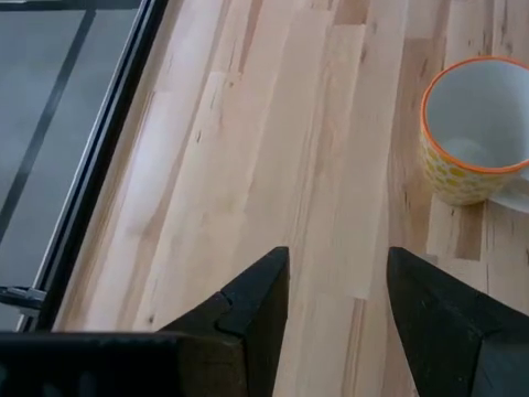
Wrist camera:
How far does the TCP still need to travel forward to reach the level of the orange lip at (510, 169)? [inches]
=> 4.5 inches
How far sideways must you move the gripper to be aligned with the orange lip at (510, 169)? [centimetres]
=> right 11.1 centimetres
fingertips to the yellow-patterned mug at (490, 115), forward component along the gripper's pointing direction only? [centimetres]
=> 19.2 centimetres
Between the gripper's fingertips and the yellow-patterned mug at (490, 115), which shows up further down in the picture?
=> the gripper's fingertips
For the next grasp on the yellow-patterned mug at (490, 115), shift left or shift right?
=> right
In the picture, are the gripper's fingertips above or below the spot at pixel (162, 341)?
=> above
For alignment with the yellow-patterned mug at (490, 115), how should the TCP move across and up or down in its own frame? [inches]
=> right 5.2 inches, up 0.9 inches
